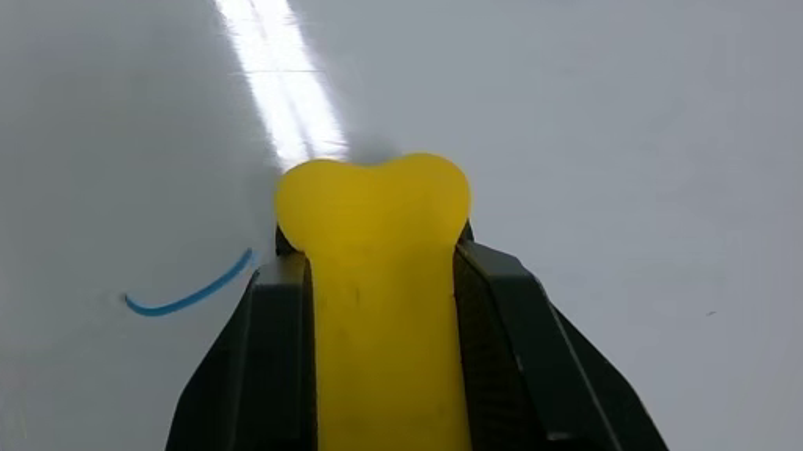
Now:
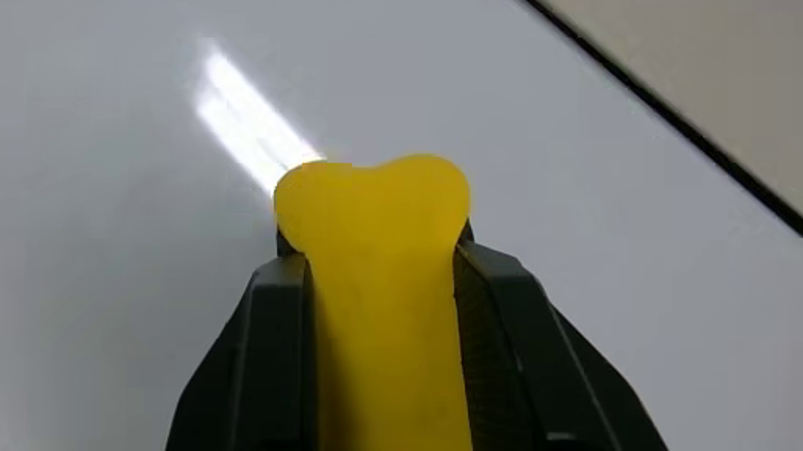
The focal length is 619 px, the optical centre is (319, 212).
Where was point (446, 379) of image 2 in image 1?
moved
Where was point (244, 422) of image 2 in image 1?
on the gripper
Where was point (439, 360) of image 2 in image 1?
moved
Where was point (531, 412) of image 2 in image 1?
on the gripper
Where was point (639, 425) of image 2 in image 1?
on the gripper
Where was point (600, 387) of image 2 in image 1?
on the gripper
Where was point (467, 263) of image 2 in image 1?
on the gripper
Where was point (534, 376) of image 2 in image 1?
on the gripper
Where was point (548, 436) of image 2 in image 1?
on the gripper
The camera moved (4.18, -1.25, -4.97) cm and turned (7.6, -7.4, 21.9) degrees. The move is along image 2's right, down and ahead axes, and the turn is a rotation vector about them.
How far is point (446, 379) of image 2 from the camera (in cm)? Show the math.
In image 1: it moved, so can't triangulate
Depth ~ 9.2 cm
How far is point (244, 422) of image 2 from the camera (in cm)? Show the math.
In image 1: it moves with the camera, so can't triangulate
Depth ~ 6.3 cm
